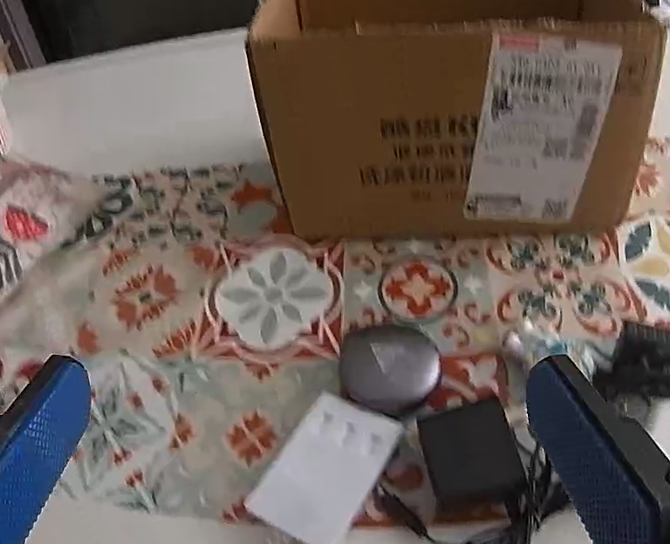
Can you estimate how far the spot at pixel column 656, row 85 is from the spot at pixel column 208, row 45, in m? Return JSON.
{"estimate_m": 0.549}
Say the depth of the spot at pixel column 589, row 5. Report lengths in m. Return JSON.
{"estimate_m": 0.334}
Estimate how far the spot at pixel column 589, row 5 lies from the spot at pixel column 293, row 403 in the physical scene. Report lengths in m. Return JSON.
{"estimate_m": 0.348}
which one is more distant the spot at pixel column 293, row 403 or the spot at pixel column 191, row 267
Return JSON.
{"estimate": "spot at pixel column 191, row 267"}
what is distance of the spot at pixel column 656, row 85 to the camera
Report lengths in m. Return JSON.
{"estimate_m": 0.253}
Which is the far one, the spot at pixel column 208, row 45 or the spot at pixel column 546, row 186? Return JSON.
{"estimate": "spot at pixel column 208, row 45"}
How far is the spot at pixel column 348, row 153 from where the picture was taken, in m? Return JSON.
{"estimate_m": 0.313}
